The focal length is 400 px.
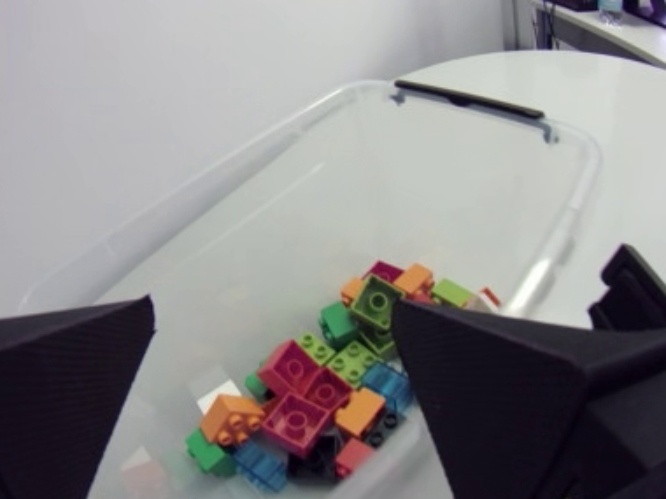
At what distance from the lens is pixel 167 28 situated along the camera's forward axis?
0.387 m

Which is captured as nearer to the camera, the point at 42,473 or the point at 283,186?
the point at 42,473

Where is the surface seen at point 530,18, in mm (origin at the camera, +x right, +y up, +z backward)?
(452, 475, -680)

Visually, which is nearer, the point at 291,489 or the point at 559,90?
the point at 291,489

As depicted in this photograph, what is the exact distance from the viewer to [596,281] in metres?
0.310

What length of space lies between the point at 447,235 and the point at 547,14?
3.853 feet

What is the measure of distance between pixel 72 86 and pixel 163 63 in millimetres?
117

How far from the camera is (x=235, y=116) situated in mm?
507

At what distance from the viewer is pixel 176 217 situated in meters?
0.217

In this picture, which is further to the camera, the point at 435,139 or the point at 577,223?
the point at 435,139

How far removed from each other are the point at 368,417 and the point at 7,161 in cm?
40.6

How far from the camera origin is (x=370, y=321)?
28.9cm

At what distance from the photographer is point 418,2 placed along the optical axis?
2.456 ft

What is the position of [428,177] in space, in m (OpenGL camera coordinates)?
(0.068, 0.049, -0.273)

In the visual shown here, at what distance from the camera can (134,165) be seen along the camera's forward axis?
1.374 feet

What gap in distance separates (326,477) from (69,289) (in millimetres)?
194

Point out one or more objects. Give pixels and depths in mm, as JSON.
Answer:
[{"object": "container", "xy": [463, 104], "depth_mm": 218}]

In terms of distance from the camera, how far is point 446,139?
0.242 metres
